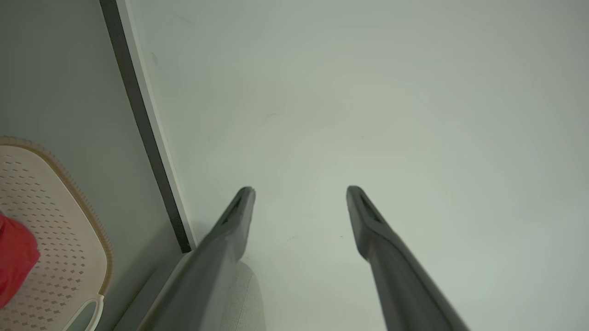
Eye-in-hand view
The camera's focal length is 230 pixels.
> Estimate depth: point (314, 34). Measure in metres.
0.479
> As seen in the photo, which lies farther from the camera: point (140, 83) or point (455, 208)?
point (455, 208)
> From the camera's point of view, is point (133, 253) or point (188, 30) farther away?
point (133, 253)
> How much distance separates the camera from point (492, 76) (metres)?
0.487
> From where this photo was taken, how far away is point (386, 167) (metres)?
0.624
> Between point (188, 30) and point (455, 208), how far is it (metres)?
0.856
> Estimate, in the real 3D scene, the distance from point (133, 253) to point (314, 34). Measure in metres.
0.743
